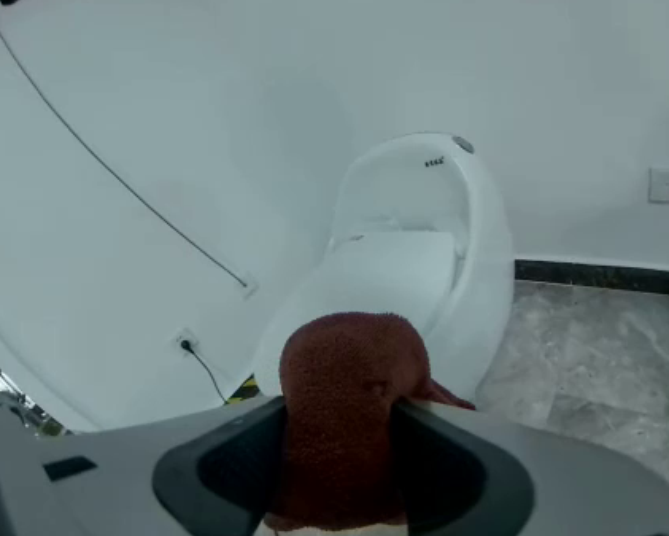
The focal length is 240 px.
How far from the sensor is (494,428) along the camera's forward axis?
0.197 feet

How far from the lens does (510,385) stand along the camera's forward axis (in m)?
0.504

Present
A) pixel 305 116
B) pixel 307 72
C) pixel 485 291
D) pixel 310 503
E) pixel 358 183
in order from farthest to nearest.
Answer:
pixel 305 116 → pixel 307 72 → pixel 358 183 → pixel 485 291 → pixel 310 503

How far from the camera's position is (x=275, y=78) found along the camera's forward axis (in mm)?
864

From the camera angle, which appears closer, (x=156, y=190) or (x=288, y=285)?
(x=156, y=190)

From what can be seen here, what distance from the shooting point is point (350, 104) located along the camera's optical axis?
0.762 metres

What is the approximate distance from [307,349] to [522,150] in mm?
736

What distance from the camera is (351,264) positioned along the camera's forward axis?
50.5 centimetres

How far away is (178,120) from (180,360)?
0.958 meters

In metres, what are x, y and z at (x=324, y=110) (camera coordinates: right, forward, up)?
(-0.041, 0.845, 0.607)

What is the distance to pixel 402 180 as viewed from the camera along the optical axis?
49.6 cm

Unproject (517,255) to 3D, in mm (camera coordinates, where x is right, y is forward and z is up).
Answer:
(614, 690, 50)

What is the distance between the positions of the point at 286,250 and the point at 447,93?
86.9 centimetres

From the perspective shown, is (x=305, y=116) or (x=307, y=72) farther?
(x=305, y=116)

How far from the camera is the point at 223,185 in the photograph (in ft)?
3.038

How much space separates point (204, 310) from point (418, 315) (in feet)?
2.871

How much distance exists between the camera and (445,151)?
390 millimetres

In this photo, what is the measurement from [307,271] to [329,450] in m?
1.104

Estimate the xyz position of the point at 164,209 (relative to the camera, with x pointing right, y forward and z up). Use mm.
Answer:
(-643, 804, 228)

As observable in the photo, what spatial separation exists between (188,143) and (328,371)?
1080 mm

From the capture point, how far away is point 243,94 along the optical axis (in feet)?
3.046

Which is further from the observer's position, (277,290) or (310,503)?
(277,290)

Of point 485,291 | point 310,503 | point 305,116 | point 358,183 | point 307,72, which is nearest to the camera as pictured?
point 310,503
